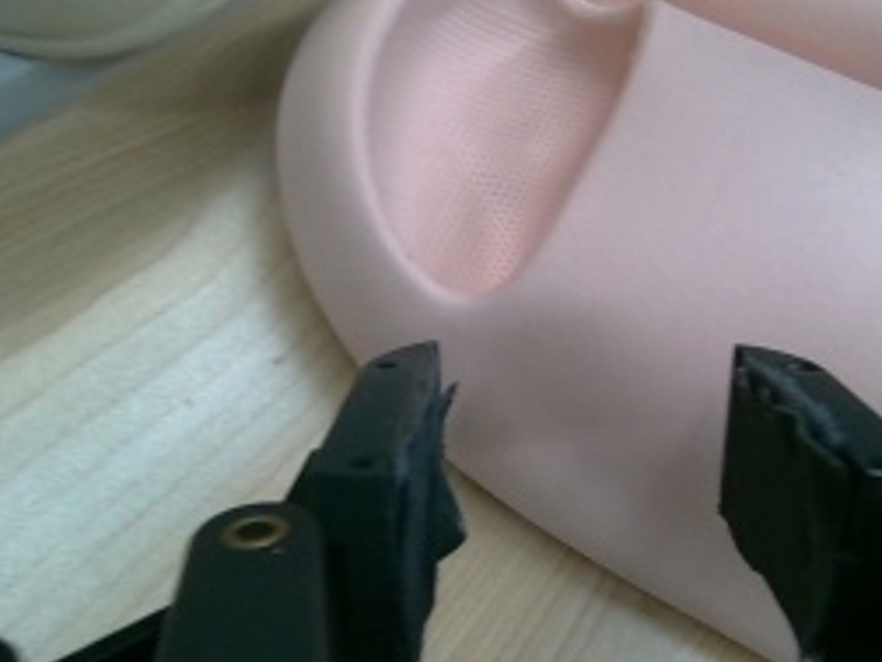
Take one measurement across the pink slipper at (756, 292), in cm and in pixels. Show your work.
Real size ≈ 11.0 cm
Endpoints: (647, 585), (838, 73)
Apparent size = sqrt((838 - 647)^2 + (585 - 73)^2) = 546 px
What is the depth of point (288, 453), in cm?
15.2
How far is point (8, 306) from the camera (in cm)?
14.1
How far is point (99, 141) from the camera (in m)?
0.158
